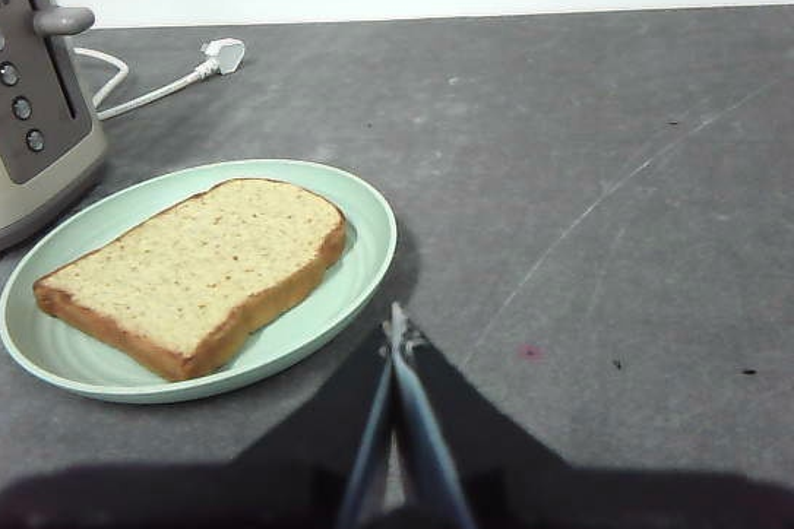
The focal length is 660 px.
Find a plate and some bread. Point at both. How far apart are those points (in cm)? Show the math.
Plate: at (60, 355), depth ~ 31.3 cm
Bread: at (177, 290), depth ~ 32.6 cm
Difference in the image plane ~ 5.9 cm
Depth difference = 32.6 - 31.3 = 1.3 cm
Distance = sqrt(difference in the image plane**2 + depth difference**2) = sqrt(5.9**2 + 1.3**2) = 6.0 cm
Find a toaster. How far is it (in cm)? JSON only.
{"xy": [12, 139], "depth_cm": 38.2}
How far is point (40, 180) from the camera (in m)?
0.404
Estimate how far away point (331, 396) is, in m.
0.097
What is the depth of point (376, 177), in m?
0.453
